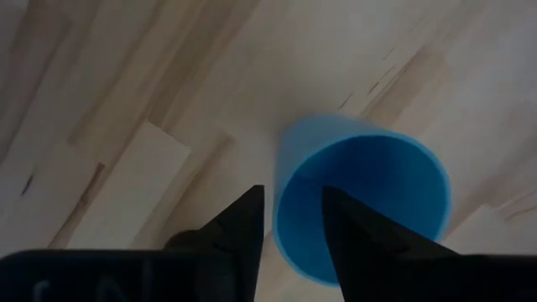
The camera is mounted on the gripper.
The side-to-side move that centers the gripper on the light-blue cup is 4 cm to the right.
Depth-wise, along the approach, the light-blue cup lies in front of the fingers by 10 cm.
